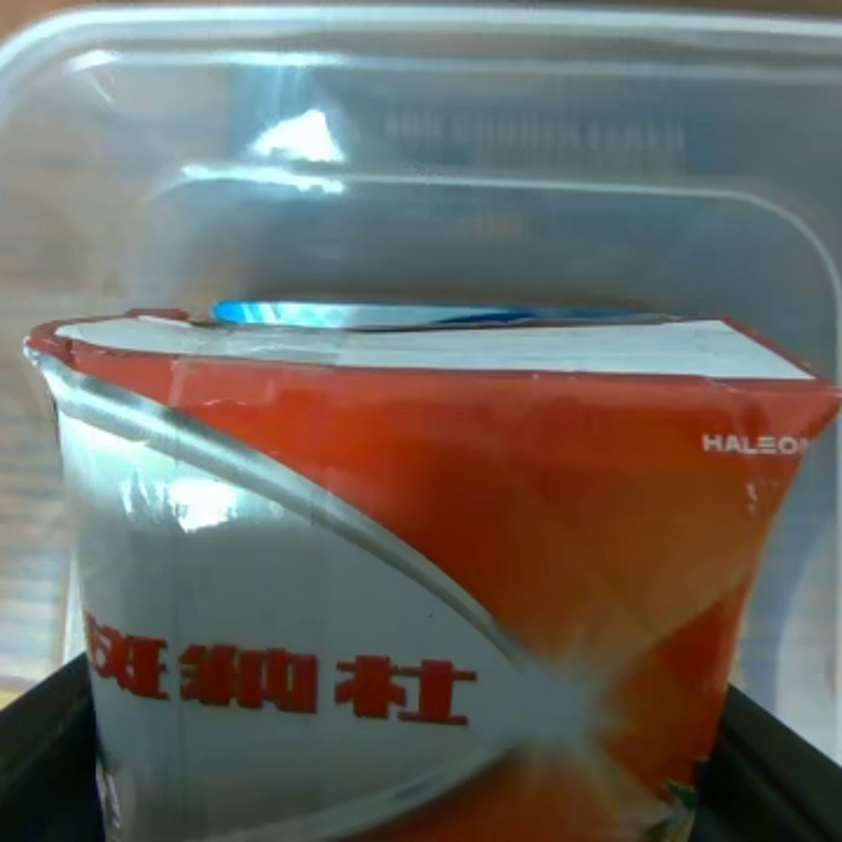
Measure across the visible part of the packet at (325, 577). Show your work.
True span ~ 5.7 cm
Endpoints: (80, 577), (751, 577)
Span in the image = 751 - 80 = 671 px
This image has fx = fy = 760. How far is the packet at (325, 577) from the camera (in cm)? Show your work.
Depth = focal length * true span / span in the image = 760 * 5.7 / 671 = 6.5 cm
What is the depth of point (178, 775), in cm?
6.6
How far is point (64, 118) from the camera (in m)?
0.196
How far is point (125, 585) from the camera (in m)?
0.064
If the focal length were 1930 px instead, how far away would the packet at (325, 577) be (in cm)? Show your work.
Depth = focal length * true span / span in the image = 1930 * 5.7 / 671 = 16.4 cm
